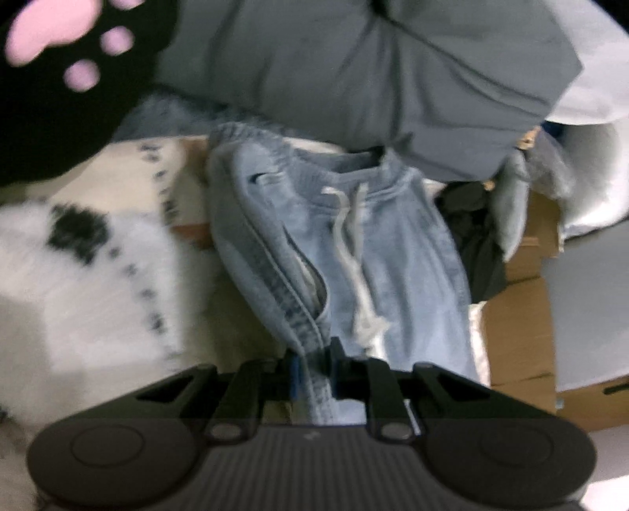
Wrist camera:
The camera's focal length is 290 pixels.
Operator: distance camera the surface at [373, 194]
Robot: 40.2 centimetres.
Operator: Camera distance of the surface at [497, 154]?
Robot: 48.1 centimetres.
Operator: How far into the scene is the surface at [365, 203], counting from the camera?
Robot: 37.9 centimetres.
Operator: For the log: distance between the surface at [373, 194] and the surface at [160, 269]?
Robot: 31.6 centimetres.
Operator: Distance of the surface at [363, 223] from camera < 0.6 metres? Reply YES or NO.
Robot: YES.
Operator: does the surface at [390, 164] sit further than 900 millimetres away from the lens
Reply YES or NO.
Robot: NO.
